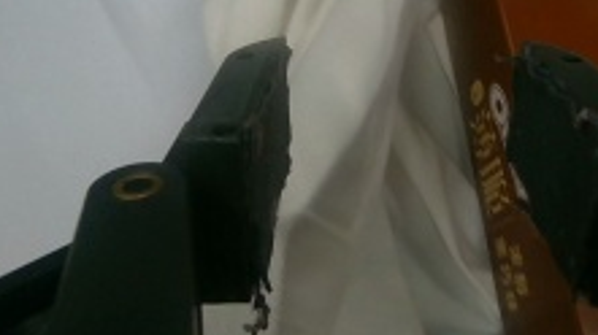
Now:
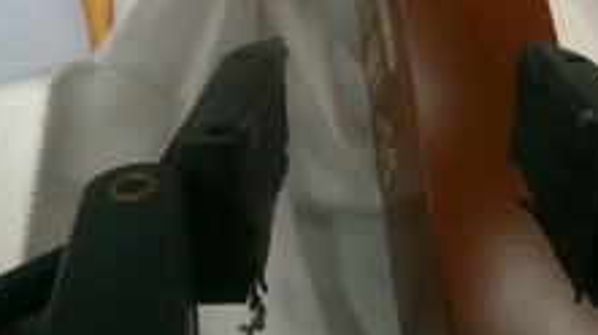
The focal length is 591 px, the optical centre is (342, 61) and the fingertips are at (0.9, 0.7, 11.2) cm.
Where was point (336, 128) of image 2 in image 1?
[457, 251]
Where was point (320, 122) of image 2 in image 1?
[440, 245]
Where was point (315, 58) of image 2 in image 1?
[432, 183]
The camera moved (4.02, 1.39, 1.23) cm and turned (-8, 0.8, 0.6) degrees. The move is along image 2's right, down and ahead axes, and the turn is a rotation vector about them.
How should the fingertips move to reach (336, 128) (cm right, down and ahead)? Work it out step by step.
Same point in image 1: (457, 251)
Lens distortion: small
Corrected for the turn = (457, 251) rotated by (8, -0.8, -0.6) degrees = (446, 162)
Shift in x = 446 - 336 = 110 px
Pixels from centre = 446 - 342 = 104 px
Depth = (focal length · move right - pixels from centre · move ahead) / shift = (591 · 4.02 - 104 · 1.23) / 110 = (2375.82 - 127.92) / 110 = 2247.9 / 110 = 20.4 cm
Right of the camera = (x - centre x) · depth / focal length = (336 - 342) · 20.4 / 591 = -0.2 cm
Down from the camera = (y - centre y) · depth / focal length = (128 - 61) · 20.4 / 591 = 2.3 cm
From the fingertips = (right, down, depth) - fingertips = (-0.2, 2.3, 20.4) - (0.9, 0.7, 11.2) = (-1.1, 1.6, 9.2) cm
Would closing now pinch that exact spot? no
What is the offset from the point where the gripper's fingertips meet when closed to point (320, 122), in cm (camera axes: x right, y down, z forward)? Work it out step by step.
Same point in image 1: (440, 245)
Lens distortion: small
Corrected for the turn = (440, 245) rotated by (8, -0.8, -0.6) degrees = (430, 156)
Shift in x = 430 - 320 = 110 px
Pixels from centre = 430 - 342 = 88 px
Depth = (focal length · move right - pixels from centre · move ahead) / shift = (591 · 4.02 - 88 · 1.23) / 110 = (2375.82 - 108.24) / 110 = 2267.58 / 110 = 20.6 cm
Right of the camera = (x - centre x) · depth / focal length = (320 - 342) · 20.6 / 591 = -0.8 cm
Down from the camera = (y - centre y) · depth / focal length = (122 - 61) · 20.6 / 591 = 2.1 cm
From the fingertips = (right, down, depth) - fingertips = (-0.8, 2.1, 20.6) - (0.9, 0.7, 11.2) = (-1.7, 1.4, 9.4) cm
Would closing now pinch that exact spot? no
